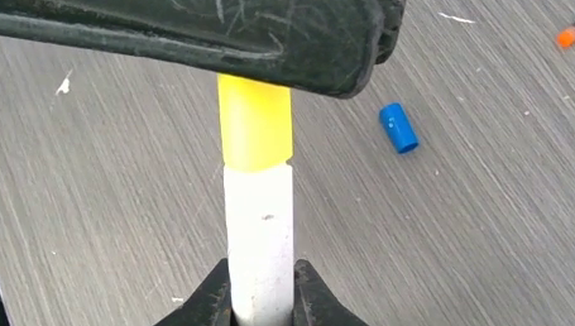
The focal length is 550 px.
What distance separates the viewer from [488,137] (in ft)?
1.178

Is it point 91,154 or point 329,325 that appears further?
point 91,154

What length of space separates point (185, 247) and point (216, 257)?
2.3 centimetres

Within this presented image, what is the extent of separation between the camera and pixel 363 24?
0.265ft

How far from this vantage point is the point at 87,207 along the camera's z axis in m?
0.383

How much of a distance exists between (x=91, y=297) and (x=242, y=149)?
306mm

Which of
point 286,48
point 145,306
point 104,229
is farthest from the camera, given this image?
point 104,229

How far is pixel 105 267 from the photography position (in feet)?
1.203

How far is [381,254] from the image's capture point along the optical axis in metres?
0.344

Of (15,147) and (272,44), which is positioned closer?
(272,44)

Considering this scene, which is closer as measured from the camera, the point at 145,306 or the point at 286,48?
the point at 286,48

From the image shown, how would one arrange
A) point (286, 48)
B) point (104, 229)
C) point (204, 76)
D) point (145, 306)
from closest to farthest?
point (286, 48) < point (145, 306) < point (104, 229) < point (204, 76)

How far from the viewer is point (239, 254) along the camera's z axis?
0.103 m

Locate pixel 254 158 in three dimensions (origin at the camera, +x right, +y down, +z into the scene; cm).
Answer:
(-0.6, -0.1, 9.9)

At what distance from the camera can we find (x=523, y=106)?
363 mm

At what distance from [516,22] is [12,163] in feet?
1.234

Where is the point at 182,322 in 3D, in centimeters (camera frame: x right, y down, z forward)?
(-1.9, 2.8, 9.5)

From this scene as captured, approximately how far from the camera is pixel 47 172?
39.8cm

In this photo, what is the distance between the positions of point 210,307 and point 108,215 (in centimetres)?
29.8

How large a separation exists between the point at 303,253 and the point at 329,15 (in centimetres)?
28.1

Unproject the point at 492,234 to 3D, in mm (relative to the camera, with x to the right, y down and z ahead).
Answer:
(126, 44, 338)

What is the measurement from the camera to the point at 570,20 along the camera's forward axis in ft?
1.240

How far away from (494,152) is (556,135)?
1.57 inches
